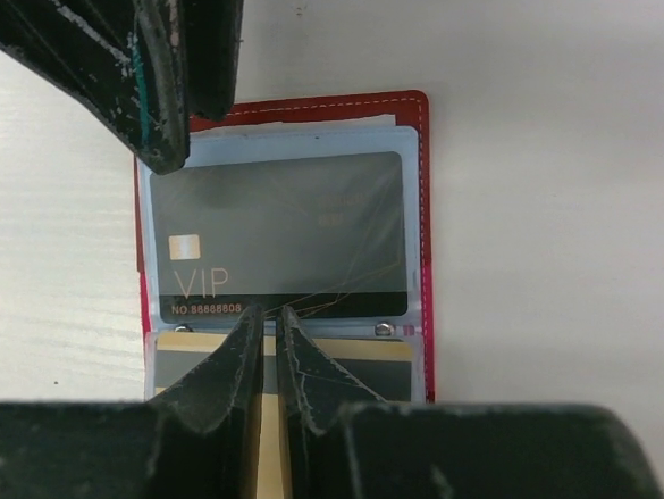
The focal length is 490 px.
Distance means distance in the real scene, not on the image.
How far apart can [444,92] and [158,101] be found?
100 millimetres

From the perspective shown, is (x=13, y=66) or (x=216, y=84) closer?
(x=216, y=84)

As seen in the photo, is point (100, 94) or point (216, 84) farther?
point (216, 84)

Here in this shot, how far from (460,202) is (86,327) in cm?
14.3

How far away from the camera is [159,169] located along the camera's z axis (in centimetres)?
13.4

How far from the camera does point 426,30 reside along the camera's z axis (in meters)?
0.17

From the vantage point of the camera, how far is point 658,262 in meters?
0.17

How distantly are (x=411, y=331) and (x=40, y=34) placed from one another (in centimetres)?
13.4

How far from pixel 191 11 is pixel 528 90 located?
0.11 m

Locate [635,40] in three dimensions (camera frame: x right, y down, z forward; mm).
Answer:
(96, -67, 170)

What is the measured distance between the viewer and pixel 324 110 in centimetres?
17.1

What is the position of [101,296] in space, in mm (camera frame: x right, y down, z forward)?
(-87, 18, 175)

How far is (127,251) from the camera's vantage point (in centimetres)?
17.5

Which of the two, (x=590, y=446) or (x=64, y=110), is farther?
(x=64, y=110)

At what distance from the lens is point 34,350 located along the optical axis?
0.18 metres

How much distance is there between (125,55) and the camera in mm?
106

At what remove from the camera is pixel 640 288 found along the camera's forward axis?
0.17 m

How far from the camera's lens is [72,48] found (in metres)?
0.11

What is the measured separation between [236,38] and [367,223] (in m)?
0.07

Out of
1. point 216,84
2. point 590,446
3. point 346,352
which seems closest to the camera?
point 590,446

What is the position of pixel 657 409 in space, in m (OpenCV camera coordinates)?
(0.106, 0.053, 0.172)

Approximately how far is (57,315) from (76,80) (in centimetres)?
10.0

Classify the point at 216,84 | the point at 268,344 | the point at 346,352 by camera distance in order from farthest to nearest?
the point at 346,352 > the point at 216,84 > the point at 268,344
